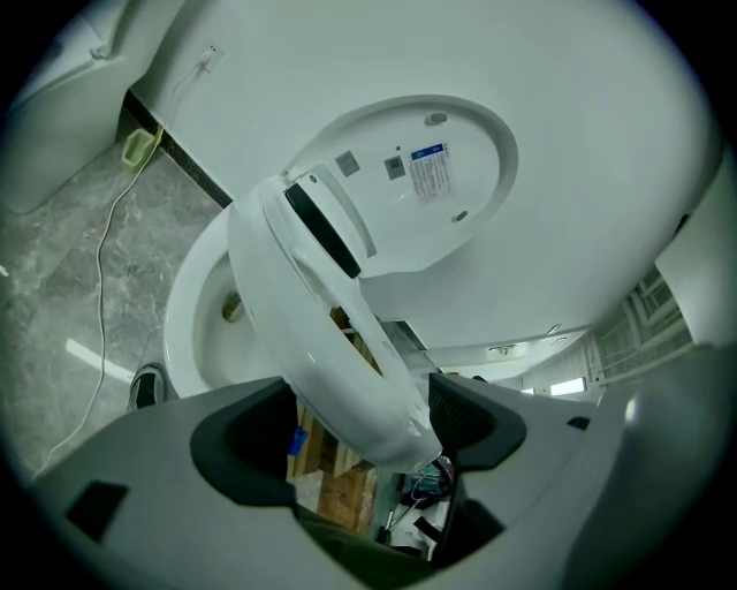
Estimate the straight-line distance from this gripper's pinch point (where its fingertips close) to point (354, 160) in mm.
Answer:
438

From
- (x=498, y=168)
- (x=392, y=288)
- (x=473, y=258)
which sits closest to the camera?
(x=498, y=168)

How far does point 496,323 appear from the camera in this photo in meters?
1.200

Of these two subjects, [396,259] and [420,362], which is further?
[420,362]

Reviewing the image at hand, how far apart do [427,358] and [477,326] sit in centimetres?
121.7

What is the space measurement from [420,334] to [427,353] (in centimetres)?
69.1

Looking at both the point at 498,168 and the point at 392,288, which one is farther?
the point at 392,288

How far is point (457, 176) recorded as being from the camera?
38.1 centimetres

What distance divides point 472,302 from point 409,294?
41.7 cm

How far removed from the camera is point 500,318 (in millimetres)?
1132

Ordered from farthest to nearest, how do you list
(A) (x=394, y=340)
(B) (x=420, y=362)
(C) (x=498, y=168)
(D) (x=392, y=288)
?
(B) (x=420, y=362), (A) (x=394, y=340), (D) (x=392, y=288), (C) (x=498, y=168)

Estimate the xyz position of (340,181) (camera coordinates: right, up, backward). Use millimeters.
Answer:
(-64, 277, -390)

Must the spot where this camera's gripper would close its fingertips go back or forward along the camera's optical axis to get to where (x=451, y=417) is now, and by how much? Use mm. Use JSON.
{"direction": "back", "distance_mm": 50}

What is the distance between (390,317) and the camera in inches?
51.36

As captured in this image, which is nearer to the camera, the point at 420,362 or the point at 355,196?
the point at 355,196

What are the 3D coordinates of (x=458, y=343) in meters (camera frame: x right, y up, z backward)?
(0.974, -0.545, -1.664)

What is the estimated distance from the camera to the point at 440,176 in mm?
384

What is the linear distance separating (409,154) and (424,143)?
0.045 meters

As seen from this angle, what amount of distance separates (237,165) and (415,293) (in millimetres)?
1046

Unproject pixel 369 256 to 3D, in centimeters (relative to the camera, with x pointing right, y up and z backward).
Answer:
(1.0, 12.0, -57.4)

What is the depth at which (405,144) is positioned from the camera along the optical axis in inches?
12.84

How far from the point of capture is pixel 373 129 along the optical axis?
300 millimetres

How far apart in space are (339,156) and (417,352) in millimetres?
1955

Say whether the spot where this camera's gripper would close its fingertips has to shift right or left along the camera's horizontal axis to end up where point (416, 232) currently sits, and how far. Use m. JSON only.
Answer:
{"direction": "right", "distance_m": 0.145}

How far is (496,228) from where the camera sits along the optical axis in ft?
1.813

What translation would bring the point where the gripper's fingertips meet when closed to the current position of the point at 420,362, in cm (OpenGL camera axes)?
(66.8, -81.6, -190.4)

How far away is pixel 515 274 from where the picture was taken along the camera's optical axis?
736mm
